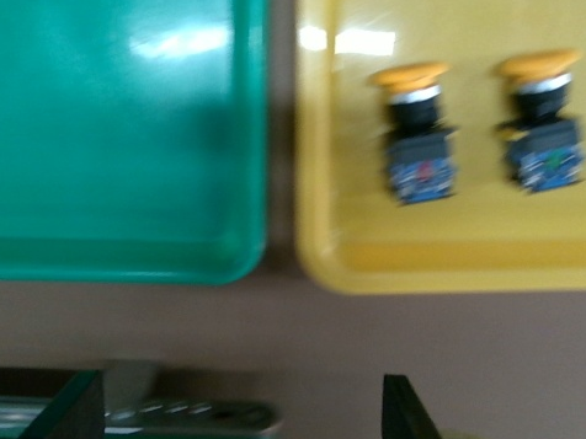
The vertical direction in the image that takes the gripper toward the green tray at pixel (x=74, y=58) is up.
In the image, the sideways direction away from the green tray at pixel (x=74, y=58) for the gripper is right.
